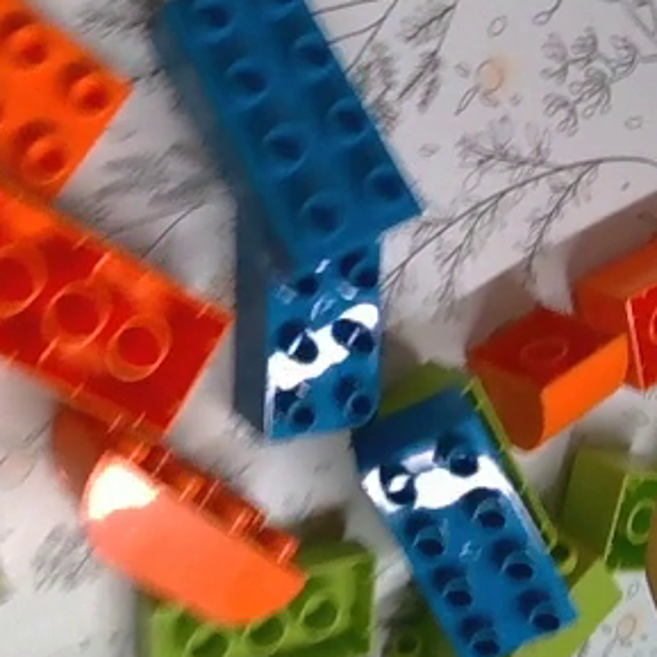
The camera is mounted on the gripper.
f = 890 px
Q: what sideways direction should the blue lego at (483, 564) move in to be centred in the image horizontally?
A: left
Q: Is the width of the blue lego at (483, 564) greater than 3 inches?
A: no
